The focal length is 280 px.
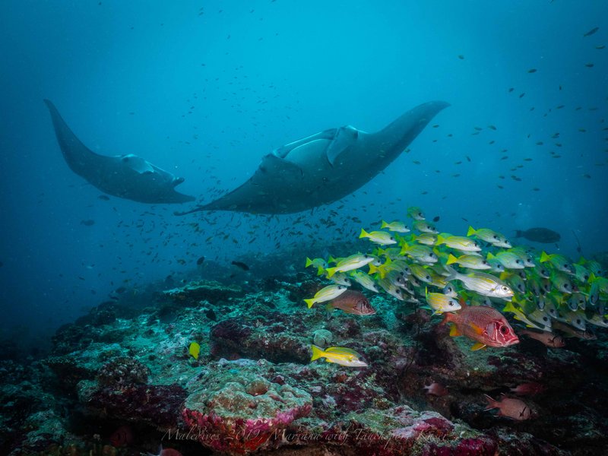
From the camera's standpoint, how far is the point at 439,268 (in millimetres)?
5055

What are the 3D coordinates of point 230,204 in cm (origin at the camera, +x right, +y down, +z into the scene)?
(-277, -87, 1041)

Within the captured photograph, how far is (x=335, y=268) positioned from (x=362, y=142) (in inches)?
254

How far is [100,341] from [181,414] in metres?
5.08

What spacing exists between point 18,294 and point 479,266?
313ft

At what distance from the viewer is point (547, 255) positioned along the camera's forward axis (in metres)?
5.12

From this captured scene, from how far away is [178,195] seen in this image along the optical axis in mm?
13539

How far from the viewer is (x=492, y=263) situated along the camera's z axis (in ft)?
15.2

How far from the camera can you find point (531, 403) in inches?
162

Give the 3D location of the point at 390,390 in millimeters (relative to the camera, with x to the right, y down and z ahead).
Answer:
(1160, 2181, 3709)

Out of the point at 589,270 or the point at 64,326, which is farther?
the point at 64,326

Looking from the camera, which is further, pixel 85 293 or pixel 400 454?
pixel 85 293

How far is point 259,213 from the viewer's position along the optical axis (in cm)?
1138

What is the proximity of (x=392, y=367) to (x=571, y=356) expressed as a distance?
2806 millimetres

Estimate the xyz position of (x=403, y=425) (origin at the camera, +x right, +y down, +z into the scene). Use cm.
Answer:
(98, 194, 271)

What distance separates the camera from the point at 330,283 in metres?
6.58

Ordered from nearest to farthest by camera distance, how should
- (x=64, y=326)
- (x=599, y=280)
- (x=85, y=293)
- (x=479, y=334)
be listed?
1. (x=479, y=334)
2. (x=599, y=280)
3. (x=64, y=326)
4. (x=85, y=293)

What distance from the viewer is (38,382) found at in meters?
5.55

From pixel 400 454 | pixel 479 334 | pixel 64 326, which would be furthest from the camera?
pixel 64 326

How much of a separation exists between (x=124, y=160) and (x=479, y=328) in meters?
13.2

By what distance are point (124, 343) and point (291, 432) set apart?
5.29 m

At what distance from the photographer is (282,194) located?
10.3 meters

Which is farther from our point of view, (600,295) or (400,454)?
(600,295)
